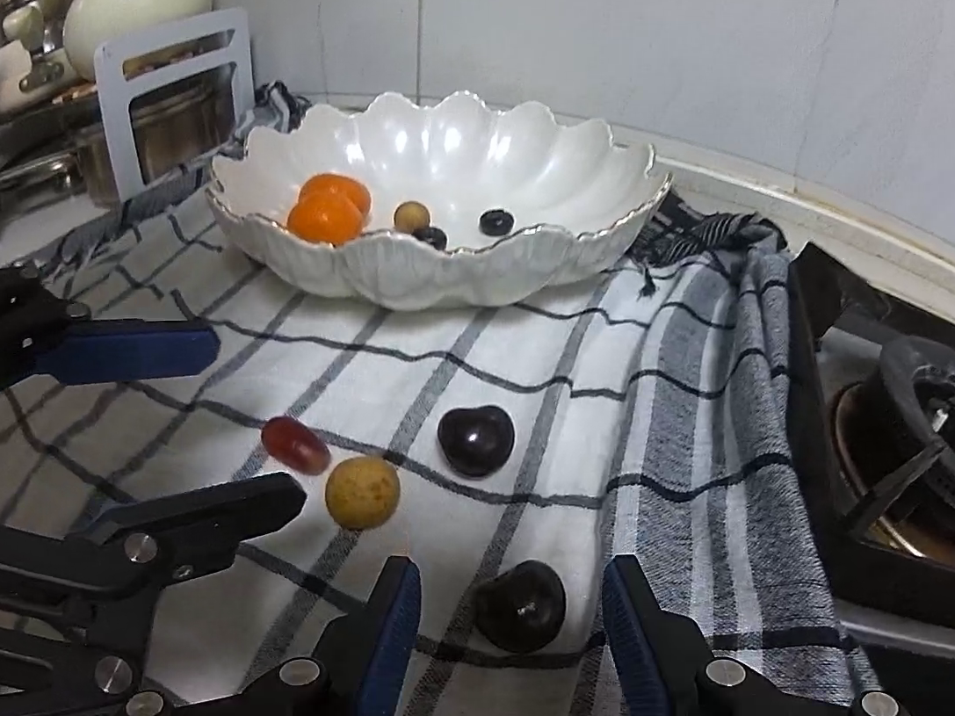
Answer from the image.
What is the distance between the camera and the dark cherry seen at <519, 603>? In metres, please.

0.15 metres.

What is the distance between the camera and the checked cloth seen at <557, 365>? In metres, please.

0.25 metres.

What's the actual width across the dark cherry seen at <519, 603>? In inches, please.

1 inch.

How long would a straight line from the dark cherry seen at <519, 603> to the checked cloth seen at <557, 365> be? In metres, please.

0.13 metres.

